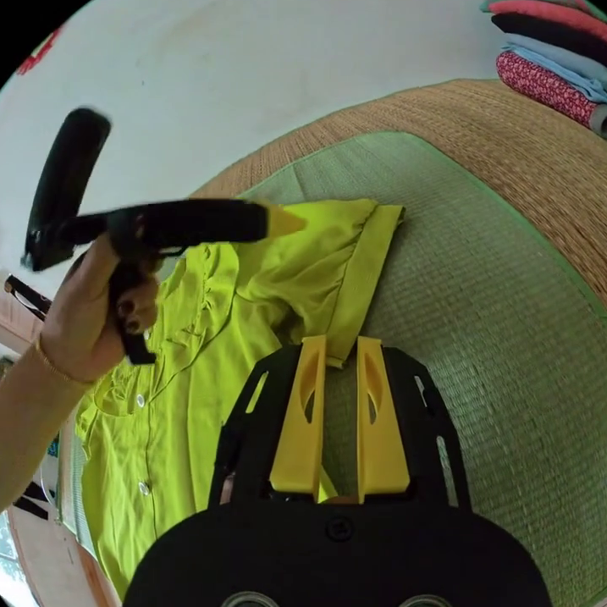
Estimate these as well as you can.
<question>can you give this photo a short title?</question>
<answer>getting ready to fold laundry</answer>
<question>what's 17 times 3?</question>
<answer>51</answer>
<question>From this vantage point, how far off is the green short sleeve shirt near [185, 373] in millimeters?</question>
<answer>271</answer>
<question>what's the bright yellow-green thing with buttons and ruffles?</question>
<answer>a short-sleeved shirt</answer>
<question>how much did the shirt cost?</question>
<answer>the photo doesn't show a price, so i can't tell.</answer>
